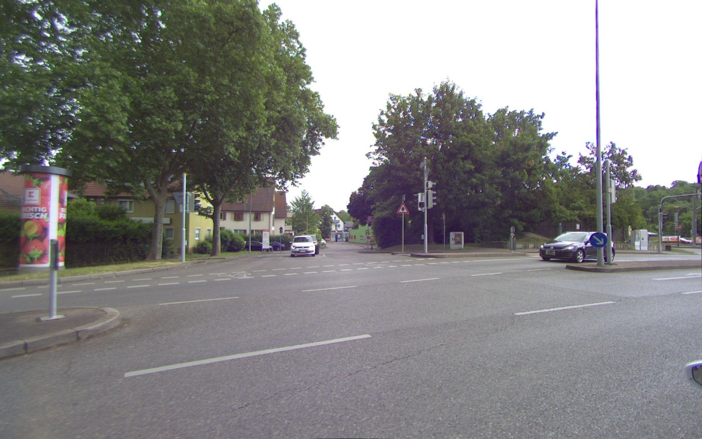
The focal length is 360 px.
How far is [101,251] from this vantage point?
2828 centimetres

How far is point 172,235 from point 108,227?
499 inches

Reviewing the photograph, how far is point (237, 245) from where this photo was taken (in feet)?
153

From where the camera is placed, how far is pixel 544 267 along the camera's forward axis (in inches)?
521

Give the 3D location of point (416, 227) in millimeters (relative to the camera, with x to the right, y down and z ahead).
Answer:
(9682, 821, 55735)

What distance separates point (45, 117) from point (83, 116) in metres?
4.99

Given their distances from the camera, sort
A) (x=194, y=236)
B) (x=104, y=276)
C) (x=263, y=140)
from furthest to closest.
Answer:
(x=194, y=236), (x=263, y=140), (x=104, y=276)

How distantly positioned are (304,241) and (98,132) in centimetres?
1274

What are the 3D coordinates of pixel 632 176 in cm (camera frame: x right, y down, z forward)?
(2718, -430, 3511)

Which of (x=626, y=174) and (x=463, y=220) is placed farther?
(x=463, y=220)

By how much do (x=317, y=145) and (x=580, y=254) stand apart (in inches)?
770

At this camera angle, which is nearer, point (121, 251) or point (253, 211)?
point (121, 251)

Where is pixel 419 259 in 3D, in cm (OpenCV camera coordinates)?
(287, 155, 1569)

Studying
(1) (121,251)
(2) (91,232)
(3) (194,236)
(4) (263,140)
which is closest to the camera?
(4) (263,140)

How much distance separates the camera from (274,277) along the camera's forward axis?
10085 millimetres

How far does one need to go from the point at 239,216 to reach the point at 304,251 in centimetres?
4097

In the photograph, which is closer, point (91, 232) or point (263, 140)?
point (263, 140)

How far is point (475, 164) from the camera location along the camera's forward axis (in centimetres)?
3319

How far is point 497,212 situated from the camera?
34.0 meters

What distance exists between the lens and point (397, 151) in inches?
1256

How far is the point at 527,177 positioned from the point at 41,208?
32.2 metres

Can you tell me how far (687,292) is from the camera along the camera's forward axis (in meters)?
8.55

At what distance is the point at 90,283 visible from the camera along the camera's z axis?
9.33 metres
